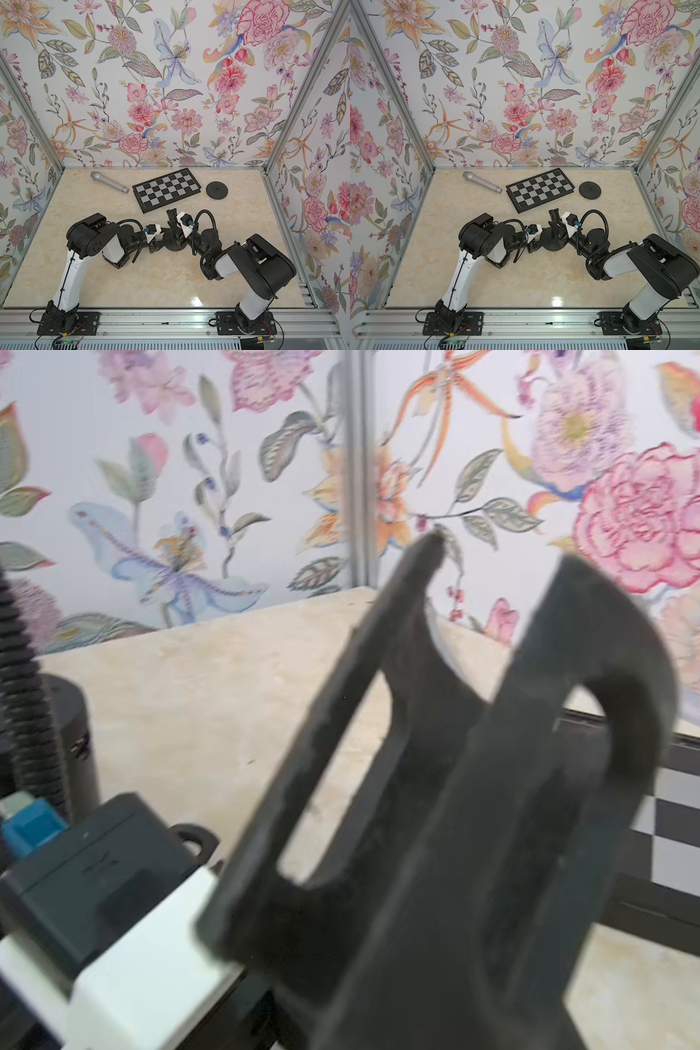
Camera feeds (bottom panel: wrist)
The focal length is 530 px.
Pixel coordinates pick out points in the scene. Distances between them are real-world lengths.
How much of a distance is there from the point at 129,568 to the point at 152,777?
13.57 inches

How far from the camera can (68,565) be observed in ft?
2.119

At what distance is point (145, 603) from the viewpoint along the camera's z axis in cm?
69.8

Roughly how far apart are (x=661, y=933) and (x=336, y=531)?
0.669 metres

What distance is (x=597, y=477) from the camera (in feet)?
1.589

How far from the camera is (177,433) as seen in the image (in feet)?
2.149

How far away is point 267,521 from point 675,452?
503 mm

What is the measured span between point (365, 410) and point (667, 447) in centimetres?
41.8

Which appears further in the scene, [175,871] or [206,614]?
[206,614]

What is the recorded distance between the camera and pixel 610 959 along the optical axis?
0.258 meters

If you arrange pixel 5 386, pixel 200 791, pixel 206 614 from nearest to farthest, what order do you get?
pixel 200 791, pixel 5 386, pixel 206 614

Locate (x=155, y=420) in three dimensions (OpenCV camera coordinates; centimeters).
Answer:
(-20.6, -29.0, 64.0)

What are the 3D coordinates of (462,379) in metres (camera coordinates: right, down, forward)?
(0.129, -0.336, 0.584)

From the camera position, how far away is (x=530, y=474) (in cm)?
54.3

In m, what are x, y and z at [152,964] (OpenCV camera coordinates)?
(-0.039, 0.051, 0.119)

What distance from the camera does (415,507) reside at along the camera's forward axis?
693 mm

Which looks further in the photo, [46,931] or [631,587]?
[631,587]

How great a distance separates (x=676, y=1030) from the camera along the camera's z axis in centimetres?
22.6

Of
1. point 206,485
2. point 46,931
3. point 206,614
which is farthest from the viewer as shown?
point 206,614

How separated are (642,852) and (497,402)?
0.475 m

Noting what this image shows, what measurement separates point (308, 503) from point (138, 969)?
0.715m

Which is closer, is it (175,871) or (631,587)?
(175,871)

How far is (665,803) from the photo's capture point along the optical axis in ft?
0.969
